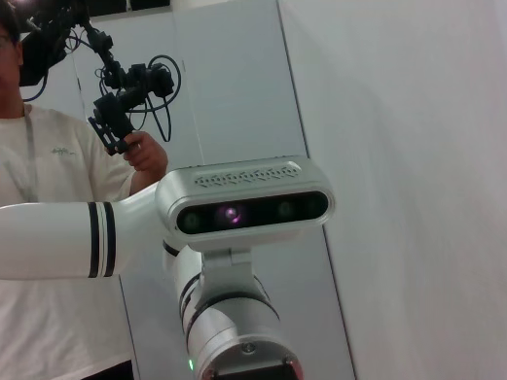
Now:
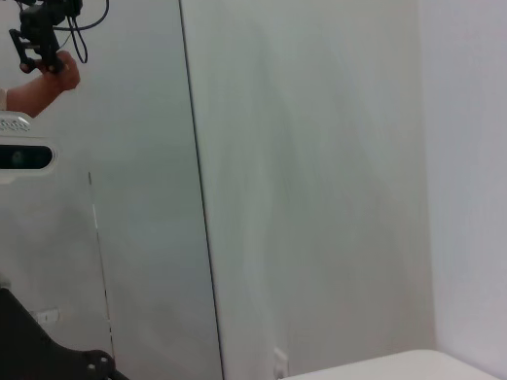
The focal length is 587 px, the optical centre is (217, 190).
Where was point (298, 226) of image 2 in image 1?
[426, 278]
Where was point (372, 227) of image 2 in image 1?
[500, 277]
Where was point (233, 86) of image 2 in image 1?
[350, 146]
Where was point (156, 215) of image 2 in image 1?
[286, 271]
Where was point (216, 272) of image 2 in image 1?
[349, 324]
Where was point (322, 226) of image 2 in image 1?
[451, 277]
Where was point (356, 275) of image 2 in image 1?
[490, 325]
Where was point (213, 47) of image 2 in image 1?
[328, 111]
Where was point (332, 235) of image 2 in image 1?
[461, 286]
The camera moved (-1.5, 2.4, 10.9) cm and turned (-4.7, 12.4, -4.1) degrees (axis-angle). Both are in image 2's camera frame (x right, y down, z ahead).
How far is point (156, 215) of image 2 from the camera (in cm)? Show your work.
In image 1: (286, 271)
Lens distortion: small
Corrected for the turn = (286, 271) rotated by (4.7, -12.4, 4.1) degrees = (154, 222)
Shift in y = 222 − 215 = 7 px, too small to triangulate
Depth ≈ 156.1 cm
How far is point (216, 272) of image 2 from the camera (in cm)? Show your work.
In image 1: (349, 324)
Lens distortion: small
Corrected for the turn = (349, 324) rotated by (4.7, -12.4, 4.1) degrees = (211, 276)
Shift in x = 211 − 216 = -5 px, too small to triangulate
Depth ≈ 158.0 cm
